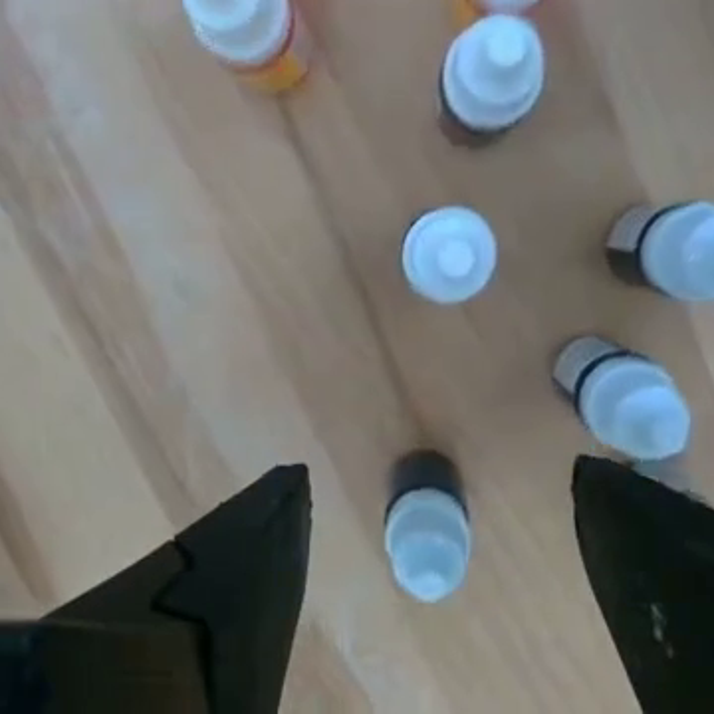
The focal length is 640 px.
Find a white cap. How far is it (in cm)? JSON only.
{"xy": [449, 240], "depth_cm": 10.8}
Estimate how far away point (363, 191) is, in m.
0.15
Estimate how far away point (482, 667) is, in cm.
17.4
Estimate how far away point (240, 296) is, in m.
0.15
